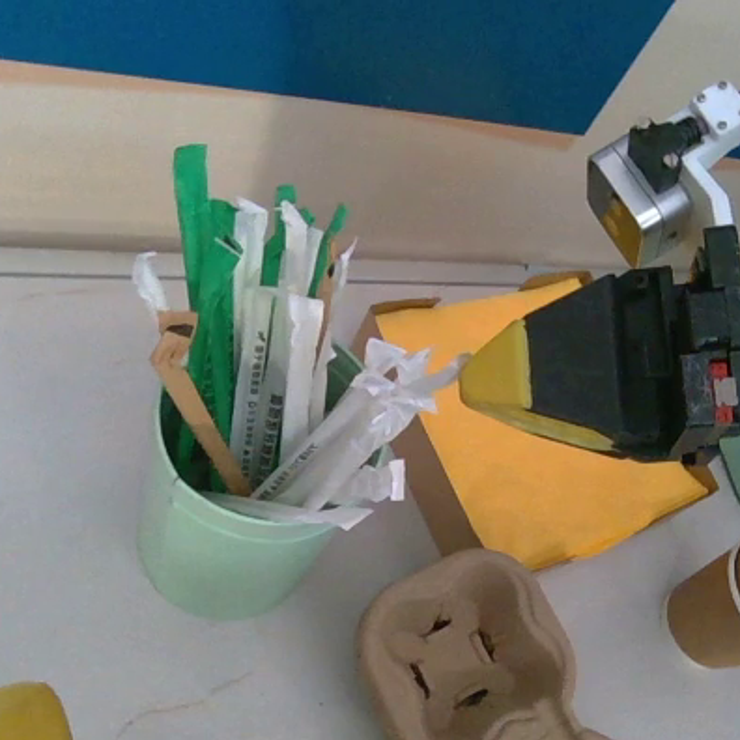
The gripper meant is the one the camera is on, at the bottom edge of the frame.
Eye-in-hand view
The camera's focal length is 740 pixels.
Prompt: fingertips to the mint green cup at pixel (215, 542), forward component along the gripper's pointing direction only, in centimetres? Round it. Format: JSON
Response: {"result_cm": 20}

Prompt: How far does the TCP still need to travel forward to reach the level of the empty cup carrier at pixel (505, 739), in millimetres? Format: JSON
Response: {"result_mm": 201}

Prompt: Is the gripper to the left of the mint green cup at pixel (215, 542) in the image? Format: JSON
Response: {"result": false}

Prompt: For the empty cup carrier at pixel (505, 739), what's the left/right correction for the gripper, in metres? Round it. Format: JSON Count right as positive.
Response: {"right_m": 0.04}

